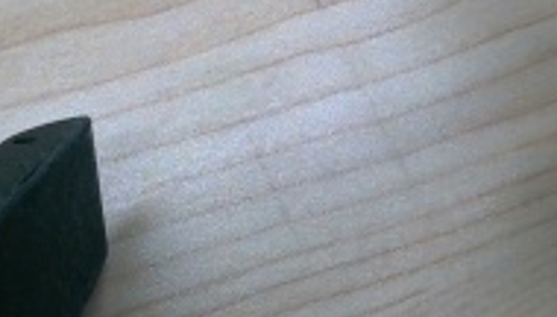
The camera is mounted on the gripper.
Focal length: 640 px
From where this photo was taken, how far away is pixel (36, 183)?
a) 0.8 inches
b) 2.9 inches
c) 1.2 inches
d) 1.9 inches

b

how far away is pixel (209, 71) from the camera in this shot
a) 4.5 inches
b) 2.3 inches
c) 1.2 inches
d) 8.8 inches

a

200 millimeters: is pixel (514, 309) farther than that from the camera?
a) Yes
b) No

b

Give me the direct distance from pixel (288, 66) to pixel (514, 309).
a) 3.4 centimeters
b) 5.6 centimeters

b

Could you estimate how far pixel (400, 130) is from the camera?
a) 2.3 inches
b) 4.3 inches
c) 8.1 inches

b

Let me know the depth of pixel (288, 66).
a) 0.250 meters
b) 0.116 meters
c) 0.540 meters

b

